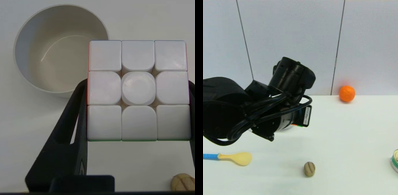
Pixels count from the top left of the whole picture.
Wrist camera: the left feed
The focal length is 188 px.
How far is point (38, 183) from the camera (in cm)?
6.5
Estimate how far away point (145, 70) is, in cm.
11.2
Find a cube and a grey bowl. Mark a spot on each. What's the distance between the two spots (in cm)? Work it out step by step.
Cube: at (138, 90), depth ≈ 10.8 cm
Grey bowl: at (55, 49), depth ≈ 27.8 cm
Difference in the image plane ≈ 12.5 cm
Depth difference = 27.8 - 10.8 = 17.0 cm
Distance = sqrt(difference in the image plane^2 + depth difference^2) = sqrt(12.5^2 + 17.0^2) = 21.1 cm
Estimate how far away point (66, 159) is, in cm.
7.4
